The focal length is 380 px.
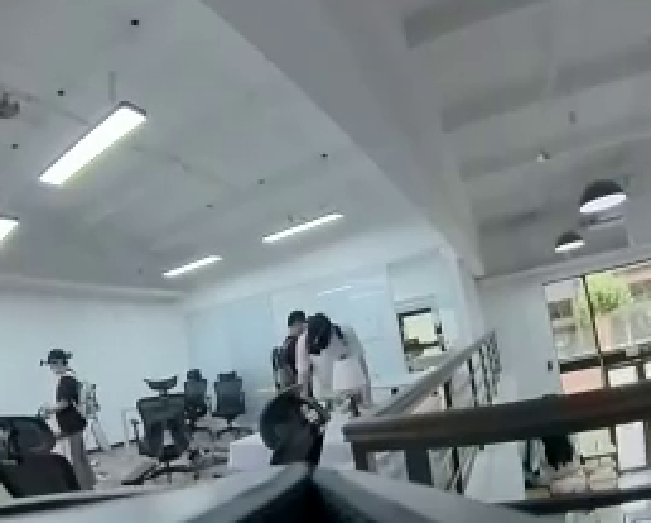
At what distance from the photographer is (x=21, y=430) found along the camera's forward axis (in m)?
1.223

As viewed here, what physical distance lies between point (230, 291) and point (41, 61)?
14.535 feet

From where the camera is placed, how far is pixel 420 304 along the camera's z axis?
17.588 ft

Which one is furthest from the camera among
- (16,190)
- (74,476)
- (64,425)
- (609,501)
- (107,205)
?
(107,205)

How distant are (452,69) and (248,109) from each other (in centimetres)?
206.3

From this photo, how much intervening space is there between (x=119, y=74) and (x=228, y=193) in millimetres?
2665

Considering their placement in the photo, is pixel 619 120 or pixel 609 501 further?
pixel 619 120

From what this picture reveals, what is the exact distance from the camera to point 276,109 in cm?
380.1

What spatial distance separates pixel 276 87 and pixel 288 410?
314.1 centimetres

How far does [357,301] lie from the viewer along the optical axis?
5528 millimetres

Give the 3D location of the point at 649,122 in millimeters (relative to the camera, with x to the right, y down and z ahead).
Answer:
(4519, -2013, 4298)

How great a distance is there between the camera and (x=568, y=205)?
6248 millimetres

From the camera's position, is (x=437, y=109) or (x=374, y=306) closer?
(x=437, y=109)

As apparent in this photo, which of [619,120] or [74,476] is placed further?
[619,120]

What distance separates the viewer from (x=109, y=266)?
5.689 meters

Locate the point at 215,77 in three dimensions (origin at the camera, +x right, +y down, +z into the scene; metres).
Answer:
(-0.966, -1.641, 3.174)

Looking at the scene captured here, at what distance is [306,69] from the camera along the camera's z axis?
127.7 centimetres

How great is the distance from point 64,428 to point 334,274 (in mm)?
4020

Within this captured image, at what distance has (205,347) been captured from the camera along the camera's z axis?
6.296 metres

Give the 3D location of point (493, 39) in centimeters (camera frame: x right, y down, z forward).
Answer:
(152.0, -204.5, 309.9)

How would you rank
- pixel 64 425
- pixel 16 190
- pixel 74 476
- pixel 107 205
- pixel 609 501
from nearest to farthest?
1. pixel 609 501
2. pixel 74 476
3. pixel 64 425
4. pixel 16 190
5. pixel 107 205

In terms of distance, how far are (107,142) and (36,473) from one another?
6.673ft

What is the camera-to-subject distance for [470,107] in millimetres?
4123
